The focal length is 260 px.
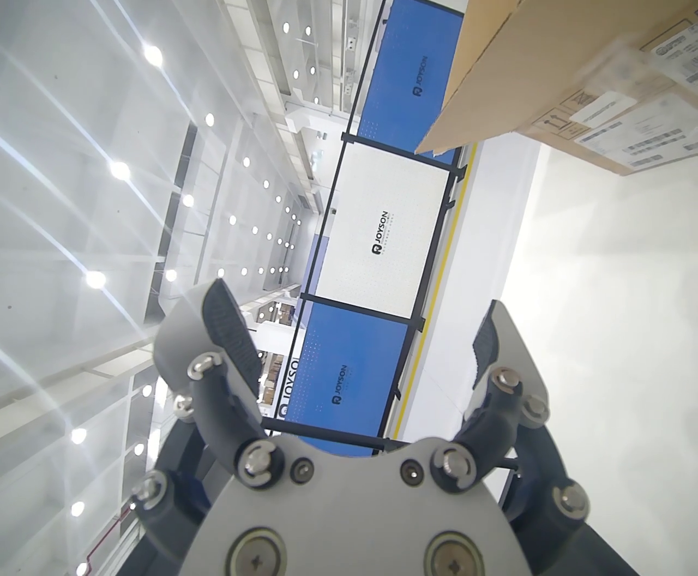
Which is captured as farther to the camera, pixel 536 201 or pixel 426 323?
pixel 426 323

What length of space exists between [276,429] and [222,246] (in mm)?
9630

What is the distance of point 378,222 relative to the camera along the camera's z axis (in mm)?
2438

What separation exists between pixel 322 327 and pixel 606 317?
2319 mm

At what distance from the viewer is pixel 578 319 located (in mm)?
323

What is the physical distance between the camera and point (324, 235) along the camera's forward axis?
247.3cm

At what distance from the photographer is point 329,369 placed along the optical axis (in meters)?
2.527

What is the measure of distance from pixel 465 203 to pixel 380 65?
146.3 cm

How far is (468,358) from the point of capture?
63.53 inches

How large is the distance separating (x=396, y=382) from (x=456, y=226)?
5.208ft

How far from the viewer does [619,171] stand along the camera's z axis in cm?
28.7

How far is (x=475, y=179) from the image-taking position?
2171 millimetres

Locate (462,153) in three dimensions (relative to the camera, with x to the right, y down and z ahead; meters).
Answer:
(1.010, -1.287, 2.444)

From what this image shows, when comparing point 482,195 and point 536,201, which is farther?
point 482,195

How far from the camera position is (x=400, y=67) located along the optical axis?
7.462ft

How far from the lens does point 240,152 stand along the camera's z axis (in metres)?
8.780

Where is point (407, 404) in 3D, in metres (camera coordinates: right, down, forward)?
(0.469, 1.058, 2.360)

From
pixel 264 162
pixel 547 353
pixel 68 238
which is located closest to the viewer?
pixel 547 353

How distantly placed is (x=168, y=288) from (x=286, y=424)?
9636mm

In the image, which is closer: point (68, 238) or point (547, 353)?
point (547, 353)

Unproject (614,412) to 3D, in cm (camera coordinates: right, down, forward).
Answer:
(27.5, 13.2, 25.4)

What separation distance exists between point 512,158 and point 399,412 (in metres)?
2.252

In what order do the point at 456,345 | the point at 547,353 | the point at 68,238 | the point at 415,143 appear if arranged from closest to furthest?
the point at 547,353
the point at 456,345
the point at 415,143
the point at 68,238
